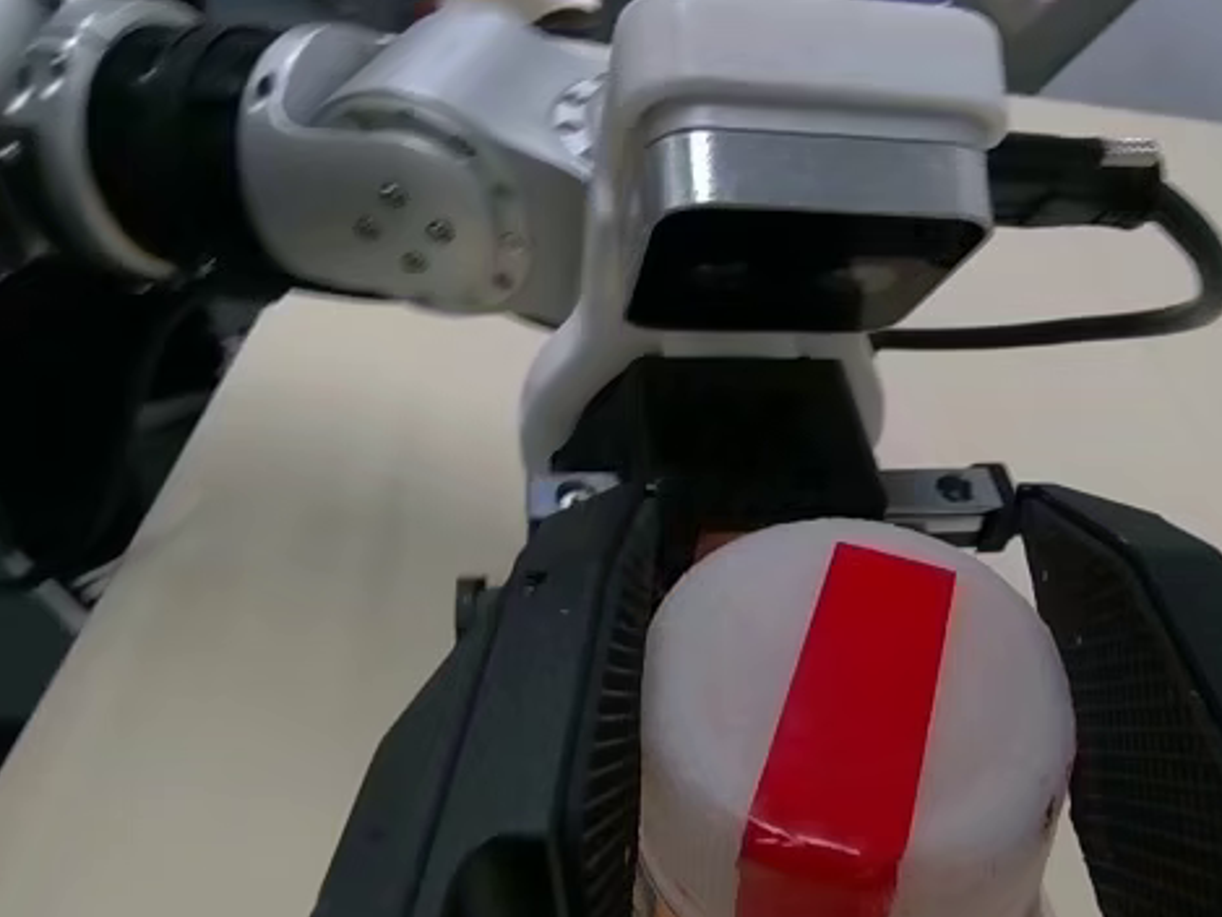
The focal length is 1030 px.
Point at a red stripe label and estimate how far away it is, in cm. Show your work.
Position in the image: (827, 834)
Endpoints: (776, 738), (917, 773)
Apparent size = sqrt((917 - 776)^2 + (773 - 738)^2) = 145 px
True size ≈ 1.1 cm
Depth = focal length * true size / apparent size = 1030 * 1.1 / 145 = 7.8 cm
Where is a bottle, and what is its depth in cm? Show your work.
Position in the image: (861, 704)
Endpoints: (645, 776), (1064, 796)
Apparent size = sqrt((1064 - 645)^2 + (796 - 776)^2) = 419 px
True size ≈ 3.2 cm
Depth = focal length * true size / apparent size = 1030 * 3.2 / 419 = 7.9 cm
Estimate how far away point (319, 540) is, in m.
0.327
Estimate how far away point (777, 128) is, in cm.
11.1
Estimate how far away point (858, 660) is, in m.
0.082
